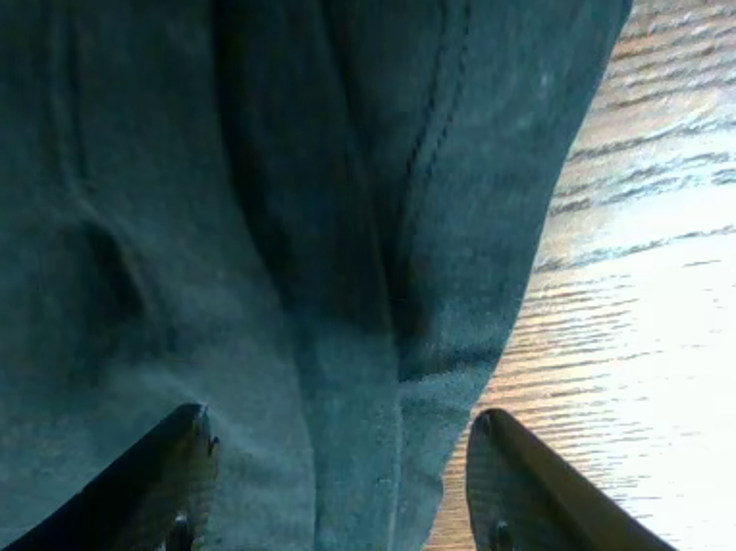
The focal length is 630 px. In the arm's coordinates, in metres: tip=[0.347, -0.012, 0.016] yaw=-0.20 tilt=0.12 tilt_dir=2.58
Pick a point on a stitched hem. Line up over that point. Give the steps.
Stitched hem: at (449, 58)
Spot straight below the gripper: (348, 379)
Offset right in the picture ≈ 0.013 m
Offset up in the picture ≈ 0.055 m
Picture right, in the arm's axes = (cos(yaw), sin(yaw)) = (cos(-0.20), sin(-0.20)) = (0.980, -0.199)
Picture up, in the arm's axes = (-sin(yaw), cos(yaw)) = (0.199, 0.980)
Move = offset right × picture right + offset up × picture up = 0.013 × (0.980, -0.199) + 0.055 × (0.199, 0.980) = (0.024, 0.051) m
Goal = tip + move = (0.347, -0.012) + (0.024, 0.051) = (0.371, 0.039) m
Length of the move = √(0.024² + 0.051²) = 0.056 m
Lined up already (within 0.02 m)? 0.056 ≥ 0.02, so no
